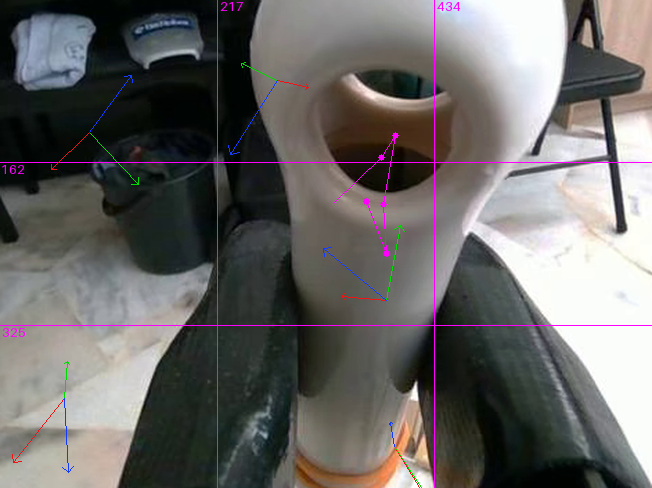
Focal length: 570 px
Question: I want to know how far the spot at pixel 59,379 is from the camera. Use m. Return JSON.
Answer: {"answer_m": 1.074}

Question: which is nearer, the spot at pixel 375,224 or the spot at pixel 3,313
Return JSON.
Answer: {"answer": "spot at pixel 375,224"}

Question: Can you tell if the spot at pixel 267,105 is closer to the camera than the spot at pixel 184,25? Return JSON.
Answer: {"answer": true}

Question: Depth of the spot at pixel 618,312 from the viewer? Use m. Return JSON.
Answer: {"answer_m": 1.127}

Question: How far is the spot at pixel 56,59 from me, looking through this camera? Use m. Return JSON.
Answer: {"answer_m": 1.179}

